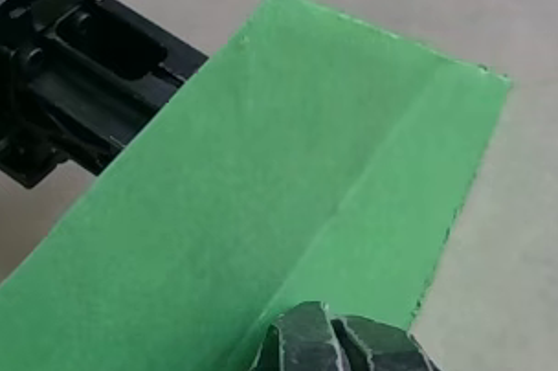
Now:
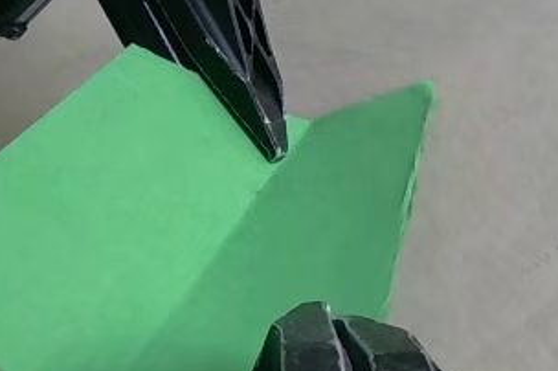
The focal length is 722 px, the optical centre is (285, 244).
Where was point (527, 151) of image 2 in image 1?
out of view
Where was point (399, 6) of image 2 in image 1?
[402, 3]
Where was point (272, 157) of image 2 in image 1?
moved
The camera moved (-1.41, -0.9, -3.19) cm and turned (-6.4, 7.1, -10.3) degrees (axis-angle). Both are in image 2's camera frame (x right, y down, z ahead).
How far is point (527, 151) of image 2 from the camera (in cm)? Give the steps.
Same point in image 1: out of view, so can't triangulate
Depth ≈ 18.3 cm
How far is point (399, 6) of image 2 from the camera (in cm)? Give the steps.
Same point in image 1: (402, 3)
Lens distortion: small
Without the rotation = (402, 3) rotated by (6.4, -7.1, 10.3) degrees = (364, -67)
Shift in y = -67 - 6 = -73 px
Pixels from centre = -67 - 244 = -311 px
Depth = (focal length × move down - pixels from centre × move ahead) / shift = (722 × (-0.9) - (-311) × (-3.19)) / (-73) = (-649.8 - 992.09) / (-73) = -1641.89 / (-73) = 22.5 cm
